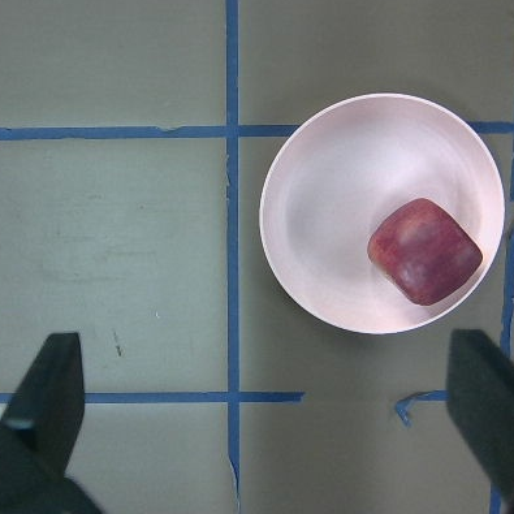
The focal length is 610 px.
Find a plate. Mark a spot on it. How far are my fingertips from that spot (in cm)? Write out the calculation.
Where the fingertips would meet: at (264, 347), depth: about 15.9 cm
Plate: at (325, 203), depth: about 51.4 cm
Ahead = object depth - fingertip depth = 51.4 - 15.9 = 35.5 cm
Right of the fingertips: about 7.8 cm
Down from the fingertips: about -3.5 cm
Straight-line distance = sqrt(ahead^2 + right^2 + down^2) = sqrt(35.5^2 + 7.8^2 + (-3.5)^2) = 36.5 cm
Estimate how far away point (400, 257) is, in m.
0.455
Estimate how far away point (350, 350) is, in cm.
53.7
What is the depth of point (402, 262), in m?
0.453
